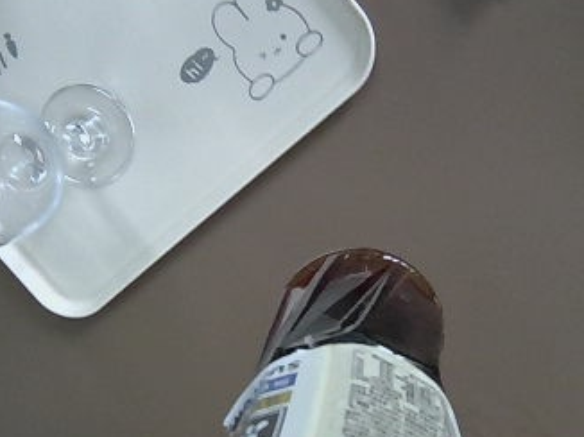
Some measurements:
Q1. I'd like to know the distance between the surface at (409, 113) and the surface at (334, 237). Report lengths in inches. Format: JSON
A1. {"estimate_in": 3.8}

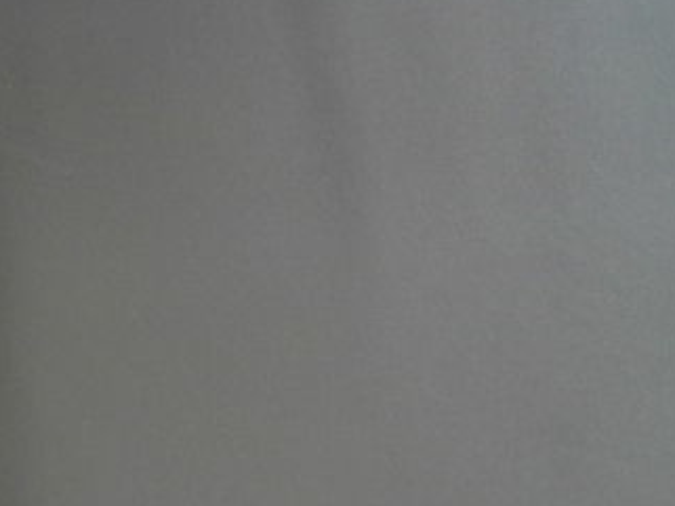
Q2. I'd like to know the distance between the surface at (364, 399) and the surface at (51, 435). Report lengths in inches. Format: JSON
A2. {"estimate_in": 4.2}

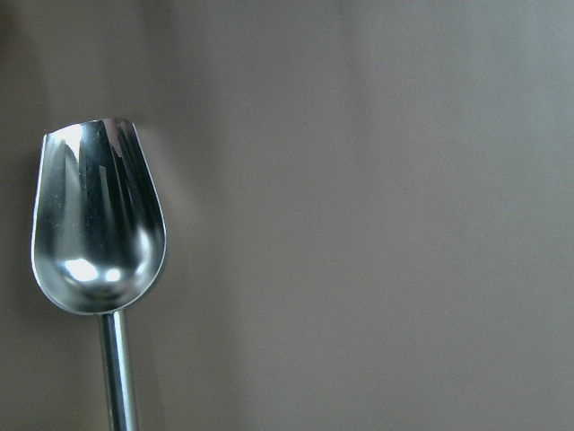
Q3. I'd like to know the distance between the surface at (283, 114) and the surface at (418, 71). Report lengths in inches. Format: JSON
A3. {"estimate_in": 4.4}

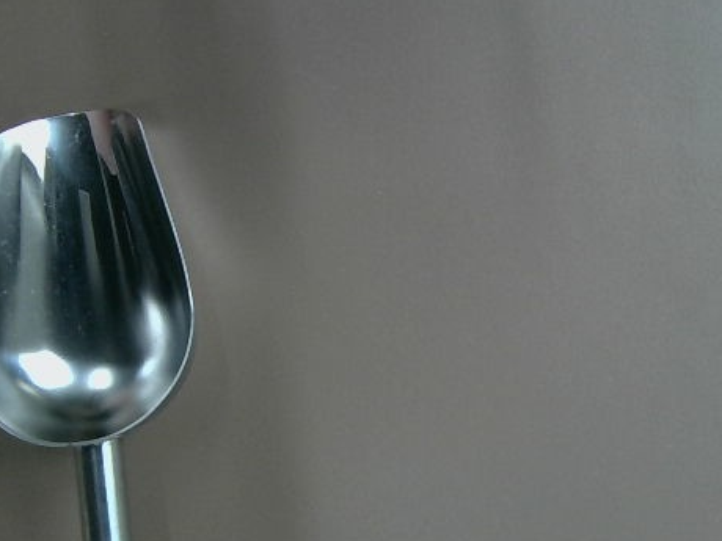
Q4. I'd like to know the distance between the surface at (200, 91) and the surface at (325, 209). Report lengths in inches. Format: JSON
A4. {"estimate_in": 3.1}

